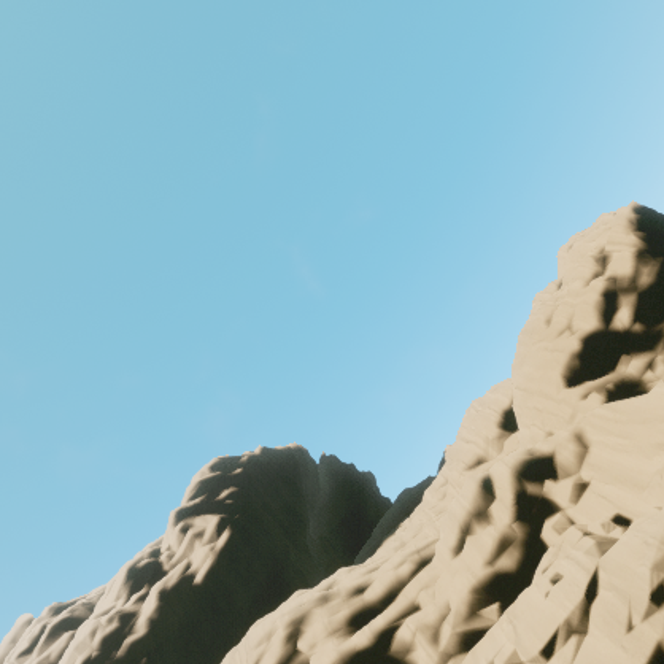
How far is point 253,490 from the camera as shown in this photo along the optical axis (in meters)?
56.3

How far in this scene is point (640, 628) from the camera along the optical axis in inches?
493

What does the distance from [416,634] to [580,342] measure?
15970 mm

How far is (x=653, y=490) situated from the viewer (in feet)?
52.6

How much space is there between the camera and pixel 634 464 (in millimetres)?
17659

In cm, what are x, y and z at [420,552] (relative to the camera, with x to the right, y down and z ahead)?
(482, 1195, 2650)

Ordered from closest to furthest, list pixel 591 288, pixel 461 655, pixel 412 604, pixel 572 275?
pixel 461 655
pixel 412 604
pixel 591 288
pixel 572 275

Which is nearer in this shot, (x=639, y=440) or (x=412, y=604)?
(x=639, y=440)

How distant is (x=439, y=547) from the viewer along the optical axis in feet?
77.3

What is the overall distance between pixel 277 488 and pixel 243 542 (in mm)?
10881

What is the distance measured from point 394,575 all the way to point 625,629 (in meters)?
14.2

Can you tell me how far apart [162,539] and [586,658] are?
5371 centimetres

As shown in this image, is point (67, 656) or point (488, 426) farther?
point (67, 656)

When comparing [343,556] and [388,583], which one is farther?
[343,556]

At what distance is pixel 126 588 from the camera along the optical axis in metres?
50.1

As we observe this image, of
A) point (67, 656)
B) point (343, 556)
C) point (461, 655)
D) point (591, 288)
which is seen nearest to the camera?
point (461, 655)

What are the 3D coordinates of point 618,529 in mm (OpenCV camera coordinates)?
(10065, 6962, 16716)

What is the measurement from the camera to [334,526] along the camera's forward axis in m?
63.8

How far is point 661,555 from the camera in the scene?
12461 millimetres

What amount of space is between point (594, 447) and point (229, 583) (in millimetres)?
36313

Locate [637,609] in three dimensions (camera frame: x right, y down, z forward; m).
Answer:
(8.09, 7.35, 12.46)

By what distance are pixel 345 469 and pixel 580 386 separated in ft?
162

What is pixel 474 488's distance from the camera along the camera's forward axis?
22.9 meters
